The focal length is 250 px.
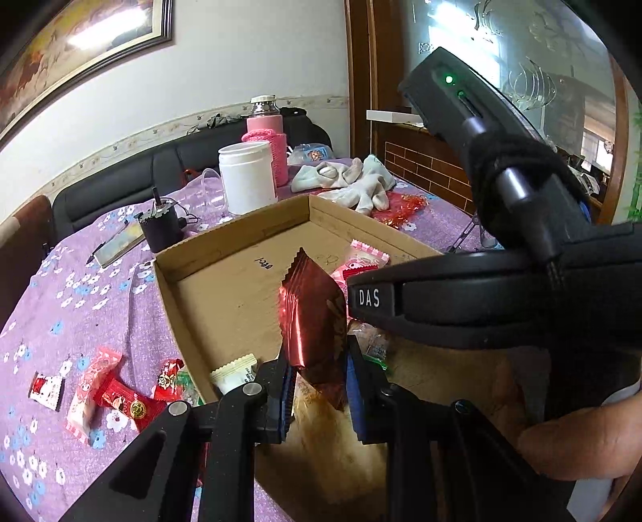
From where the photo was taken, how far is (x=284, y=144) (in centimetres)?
42.5

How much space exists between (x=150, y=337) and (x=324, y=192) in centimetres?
33.6

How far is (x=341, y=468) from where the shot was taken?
0.353ft

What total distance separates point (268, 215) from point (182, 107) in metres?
1.483

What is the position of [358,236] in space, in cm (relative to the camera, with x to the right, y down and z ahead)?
(4.6, -4.5, 27.2)

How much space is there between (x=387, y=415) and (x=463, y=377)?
0.116 metres

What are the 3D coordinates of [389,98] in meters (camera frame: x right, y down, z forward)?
(0.408, -1.005, 1.076)

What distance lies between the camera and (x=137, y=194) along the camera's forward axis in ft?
3.441

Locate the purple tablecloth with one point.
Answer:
(80, 297)

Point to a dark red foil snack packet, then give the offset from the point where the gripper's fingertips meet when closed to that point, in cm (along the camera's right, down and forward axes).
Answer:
(313, 317), offset (-0.1, -1.9, -3.9)

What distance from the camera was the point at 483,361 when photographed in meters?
0.152

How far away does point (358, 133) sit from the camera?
54.98 inches

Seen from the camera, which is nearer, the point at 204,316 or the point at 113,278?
the point at 204,316

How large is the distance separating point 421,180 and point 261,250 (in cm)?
96.7

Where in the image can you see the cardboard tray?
(225, 241)

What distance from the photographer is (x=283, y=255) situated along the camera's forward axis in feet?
0.868

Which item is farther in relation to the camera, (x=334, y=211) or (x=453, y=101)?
(x=334, y=211)

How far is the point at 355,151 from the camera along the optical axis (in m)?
1.473

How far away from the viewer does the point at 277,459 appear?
113mm

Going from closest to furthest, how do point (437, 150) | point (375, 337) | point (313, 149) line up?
point (375, 337) → point (437, 150) → point (313, 149)
